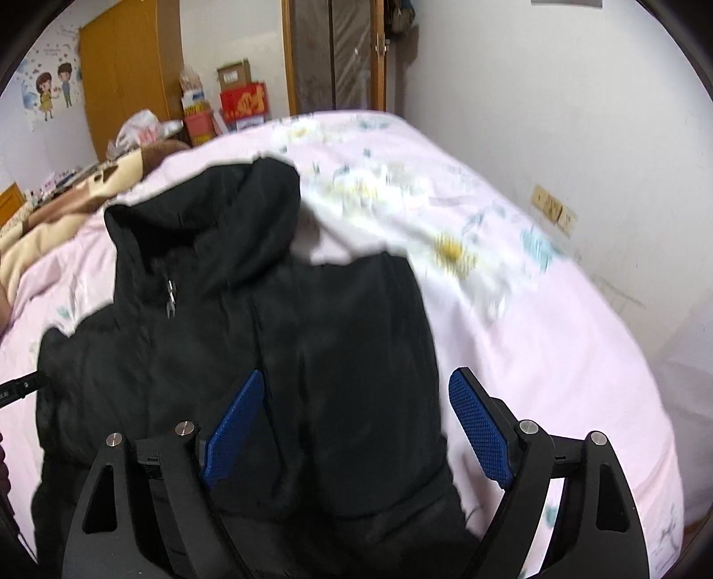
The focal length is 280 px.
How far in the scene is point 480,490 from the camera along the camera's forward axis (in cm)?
14.3

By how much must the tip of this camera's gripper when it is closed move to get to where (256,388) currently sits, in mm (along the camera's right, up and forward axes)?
(-42, -1, -25)

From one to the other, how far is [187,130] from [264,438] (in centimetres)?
251.6

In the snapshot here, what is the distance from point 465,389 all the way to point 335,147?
617 millimetres

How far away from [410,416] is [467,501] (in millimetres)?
85

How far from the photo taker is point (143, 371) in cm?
20.9

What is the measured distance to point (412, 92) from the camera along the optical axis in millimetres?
1752

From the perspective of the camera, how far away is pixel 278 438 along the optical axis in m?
0.160

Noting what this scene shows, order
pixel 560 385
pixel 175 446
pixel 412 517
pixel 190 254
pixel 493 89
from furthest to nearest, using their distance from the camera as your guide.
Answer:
1. pixel 493 89
2. pixel 190 254
3. pixel 560 385
4. pixel 412 517
5. pixel 175 446

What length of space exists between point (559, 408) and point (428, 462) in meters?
0.120

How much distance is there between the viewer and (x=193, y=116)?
63.02 inches

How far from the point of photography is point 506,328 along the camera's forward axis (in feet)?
0.687

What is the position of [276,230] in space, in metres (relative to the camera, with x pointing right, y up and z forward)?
(-0.083, 0.072, 0.277)

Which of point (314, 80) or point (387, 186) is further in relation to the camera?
point (314, 80)

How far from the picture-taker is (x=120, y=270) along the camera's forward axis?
0.274m

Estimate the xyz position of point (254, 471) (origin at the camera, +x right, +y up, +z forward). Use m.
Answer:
(-0.065, -0.113, 0.144)

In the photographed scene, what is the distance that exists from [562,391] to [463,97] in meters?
1.684

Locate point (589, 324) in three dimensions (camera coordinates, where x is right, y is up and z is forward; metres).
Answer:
(0.231, -0.025, 0.195)

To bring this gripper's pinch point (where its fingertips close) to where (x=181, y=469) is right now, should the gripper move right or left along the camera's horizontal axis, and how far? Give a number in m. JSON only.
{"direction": "left", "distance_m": 0.046}

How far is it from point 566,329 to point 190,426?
27.9 centimetres

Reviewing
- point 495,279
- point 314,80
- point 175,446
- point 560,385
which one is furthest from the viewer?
point 314,80

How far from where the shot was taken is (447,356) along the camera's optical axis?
220mm

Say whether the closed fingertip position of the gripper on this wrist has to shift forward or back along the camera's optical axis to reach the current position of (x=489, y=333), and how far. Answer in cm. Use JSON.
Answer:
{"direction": "forward", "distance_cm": 8.3}

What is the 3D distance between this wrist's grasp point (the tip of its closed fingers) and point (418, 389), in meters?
0.067

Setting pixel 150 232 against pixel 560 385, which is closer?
pixel 560 385

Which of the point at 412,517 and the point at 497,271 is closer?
the point at 412,517

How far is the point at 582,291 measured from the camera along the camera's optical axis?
8.76 inches
